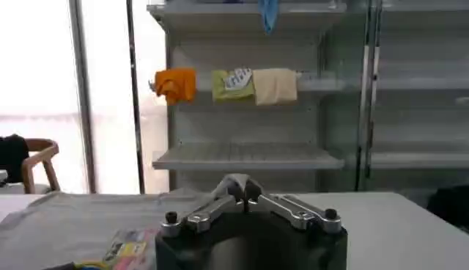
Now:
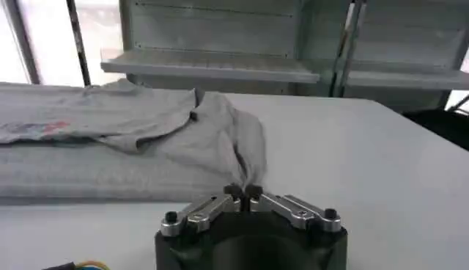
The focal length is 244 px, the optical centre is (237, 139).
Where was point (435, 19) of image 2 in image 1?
[445, 100]
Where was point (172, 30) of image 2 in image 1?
[209, 128]
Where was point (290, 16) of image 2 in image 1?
[309, 109]
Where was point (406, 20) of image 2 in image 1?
[417, 103]
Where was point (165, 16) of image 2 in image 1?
[204, 118]
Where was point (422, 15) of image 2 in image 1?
[431, 97]
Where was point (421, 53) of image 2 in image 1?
[440, 130]
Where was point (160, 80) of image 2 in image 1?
[197, 170]
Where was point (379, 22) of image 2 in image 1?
[391, 107]
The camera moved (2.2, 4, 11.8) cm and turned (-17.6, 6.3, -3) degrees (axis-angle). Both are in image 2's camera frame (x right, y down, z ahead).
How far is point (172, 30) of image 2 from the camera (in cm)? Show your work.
Match in image 1: (209, 128)
Lens distortion: small
Corrected for the turn = (209, 128) rotated by (17.6, -6.3, 3) degrees = (181, 46)
Disparity in y = 46 - 30 = 16 px
Pixels from centre = 46 - 139 = -93 px
Depth = (focal length · move down - pixels from centre · move ahead) / disparity = (244 · 4 - (-93) · 11.8) / 16 = (976 - (-1097.4)) / 16 = 2073.4 / 16 = 129.6 cm
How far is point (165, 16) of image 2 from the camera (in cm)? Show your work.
Match in image 1: (204, 118)
Lens distortion: small
Corrected for the turn = (204, 118) rotated by (17.6, -6.3, 3) degrees = (175, 34)
Disparity in y = 34 - 16 = 18 px
Pixels from centre = 34 - 139 = -105 px
Depth = (focal length · move down - pixels from centre · move ahead) / disparity = (244 · 4 - (-105) · 11.8) / 18 = (976 - (-1239)) / 18 = 2215 / 18 = 123.1 cm
